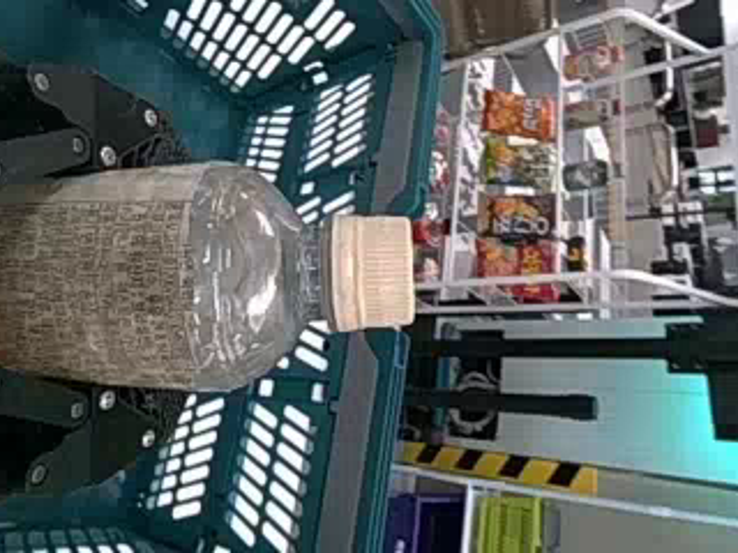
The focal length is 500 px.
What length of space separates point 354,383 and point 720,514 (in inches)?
68.81

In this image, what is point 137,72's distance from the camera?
456 millimetres

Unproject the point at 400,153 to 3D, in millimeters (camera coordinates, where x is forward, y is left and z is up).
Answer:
(378, -24, 93)

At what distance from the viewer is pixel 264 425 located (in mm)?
370

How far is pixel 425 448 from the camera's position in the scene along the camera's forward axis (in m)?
2.19

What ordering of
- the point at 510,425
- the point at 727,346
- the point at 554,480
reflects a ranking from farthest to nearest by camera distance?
the point at 510,425 → the point at 554,480 → the point at 727,346

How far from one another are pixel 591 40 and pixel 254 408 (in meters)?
1.35

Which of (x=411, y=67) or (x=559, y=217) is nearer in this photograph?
(x=411, y=67)

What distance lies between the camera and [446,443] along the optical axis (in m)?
2.20

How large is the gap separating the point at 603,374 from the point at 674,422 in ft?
0.92

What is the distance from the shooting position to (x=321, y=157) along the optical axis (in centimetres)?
43.8

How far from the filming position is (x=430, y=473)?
1752 mm

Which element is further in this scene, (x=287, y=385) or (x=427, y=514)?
(x=427, y=514)

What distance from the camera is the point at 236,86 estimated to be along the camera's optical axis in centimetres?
51.2

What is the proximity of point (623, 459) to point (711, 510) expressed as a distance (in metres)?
0.28

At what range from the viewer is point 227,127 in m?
0.53

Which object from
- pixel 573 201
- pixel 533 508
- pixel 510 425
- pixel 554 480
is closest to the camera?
pixel 573 201

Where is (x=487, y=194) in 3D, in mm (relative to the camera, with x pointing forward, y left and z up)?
(1447, -344, 238)

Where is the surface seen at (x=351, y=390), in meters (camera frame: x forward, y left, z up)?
(0.329, 0.011, -0.075)

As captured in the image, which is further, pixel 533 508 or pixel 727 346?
pixel 533 508

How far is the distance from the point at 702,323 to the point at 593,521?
0.97 metres

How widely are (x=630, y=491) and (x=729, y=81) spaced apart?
4.279ft

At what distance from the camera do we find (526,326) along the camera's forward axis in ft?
6.95
